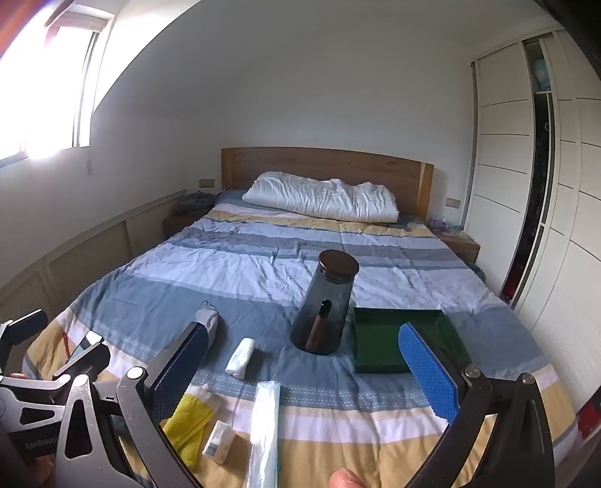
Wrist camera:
(1) How far off is point column 423, row 262 from whoever took this picture?
A) 106 cm
B) 69 cm
C) 46 cm
Solution: A) 106 cm
(2) How far off is point column 248, row 78 from whoever took this picture?
A) 160 cm
B) 89 cm
Solution: A) 160 cm
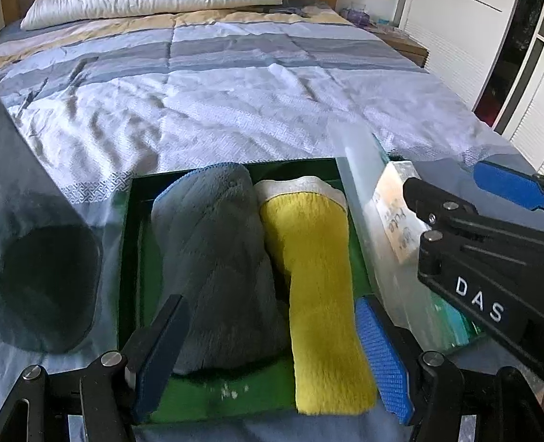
(3) How far off is point column 224, row 7 from whoever took this picture?
A) 22 cm
B) 56 cm
C) 35 cm
D) 89 cm
Solution: D) 89 cm
(4) How far off is point column 136, row 260 from whoever took this picture?
A) 14 cm
B) 24 cm
Solution: B) 24 cm
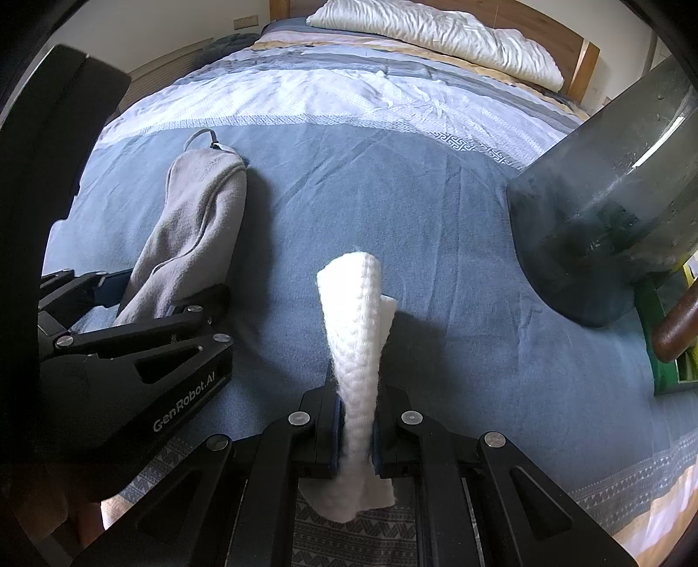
(5) How far off is point column 249, row 135 from whoever took this picture?
A) 22 cm
B) 40 cm
Solution: A) 22 cm
(6) How far off is point column 364, row 498 from whoever took this picture?
A) 8 cm
B) 16 cm
C) 68 cm
D) 33 cm
Solution: A) 8 cm
